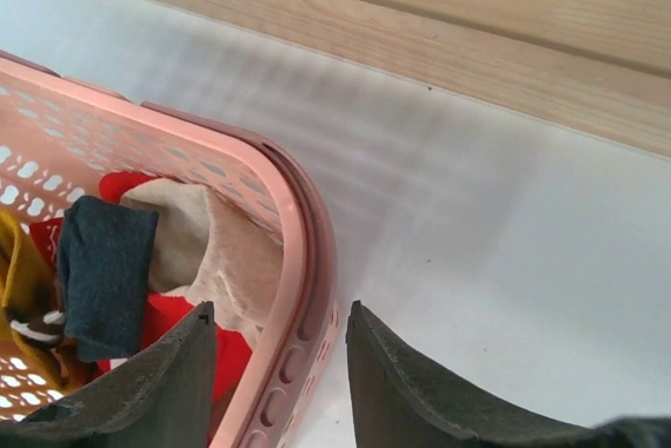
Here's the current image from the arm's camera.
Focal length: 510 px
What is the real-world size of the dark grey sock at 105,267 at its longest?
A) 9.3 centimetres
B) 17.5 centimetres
A) 9.3 centimetres

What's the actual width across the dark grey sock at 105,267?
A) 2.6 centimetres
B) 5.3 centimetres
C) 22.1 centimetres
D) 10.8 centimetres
B) 5.3 centimetres

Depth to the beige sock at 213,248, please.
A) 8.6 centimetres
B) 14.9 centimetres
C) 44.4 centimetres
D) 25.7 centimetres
D) 25.7 centimetres

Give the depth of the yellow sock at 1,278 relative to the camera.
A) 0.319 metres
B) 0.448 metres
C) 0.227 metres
A) 0.319 metres

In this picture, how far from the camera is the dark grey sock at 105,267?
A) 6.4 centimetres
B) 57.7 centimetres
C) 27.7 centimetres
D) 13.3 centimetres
C) 27.7 centimetres

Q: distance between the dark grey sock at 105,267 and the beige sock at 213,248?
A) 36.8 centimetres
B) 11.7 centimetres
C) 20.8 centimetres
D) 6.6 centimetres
D) 6.6 centimetres

